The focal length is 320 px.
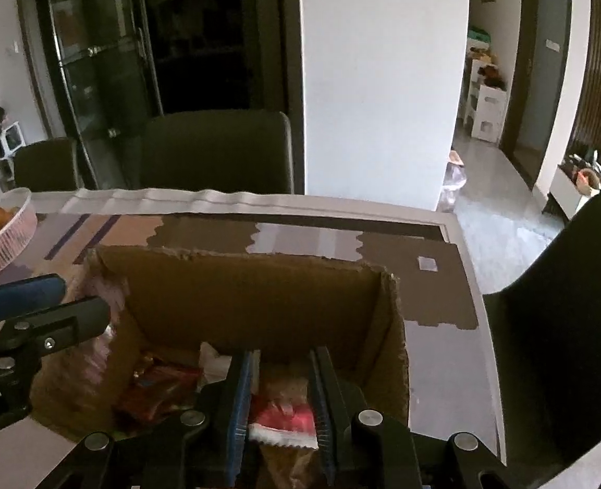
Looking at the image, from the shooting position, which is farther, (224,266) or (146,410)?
(146,410)

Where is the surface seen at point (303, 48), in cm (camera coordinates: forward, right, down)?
(103.7, 2.1, -72.8)

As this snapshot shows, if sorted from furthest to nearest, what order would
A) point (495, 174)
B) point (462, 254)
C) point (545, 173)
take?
1. point (495, 174)
2. point (545, 173)
3. point (462, 254)

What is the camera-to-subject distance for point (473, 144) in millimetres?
2802

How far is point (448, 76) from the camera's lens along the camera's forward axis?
0.996 meters

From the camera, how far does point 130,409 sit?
24.1 cm

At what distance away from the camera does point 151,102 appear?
1382 millimetres

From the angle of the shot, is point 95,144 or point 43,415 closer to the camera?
point 43,415

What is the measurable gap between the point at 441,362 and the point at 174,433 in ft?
1.051

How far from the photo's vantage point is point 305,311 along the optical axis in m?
0.241

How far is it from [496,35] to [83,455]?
4.076 metres

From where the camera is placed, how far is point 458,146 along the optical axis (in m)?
2.709

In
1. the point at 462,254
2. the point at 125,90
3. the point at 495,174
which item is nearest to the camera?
the point at 462,254

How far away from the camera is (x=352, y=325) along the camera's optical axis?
9.71 inches

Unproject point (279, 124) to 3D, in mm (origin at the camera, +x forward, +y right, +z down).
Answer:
(629, -40, -246)

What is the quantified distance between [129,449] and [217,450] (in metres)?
0.024

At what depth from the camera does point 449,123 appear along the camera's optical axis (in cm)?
111.8

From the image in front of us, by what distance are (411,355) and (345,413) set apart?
0.275m

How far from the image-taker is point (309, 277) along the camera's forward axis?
218 mm

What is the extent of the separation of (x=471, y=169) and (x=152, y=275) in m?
2.695

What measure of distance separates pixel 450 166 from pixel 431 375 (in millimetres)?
1739

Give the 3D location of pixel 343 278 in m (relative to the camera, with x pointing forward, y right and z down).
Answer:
(0.215, 0.029, 0.023)
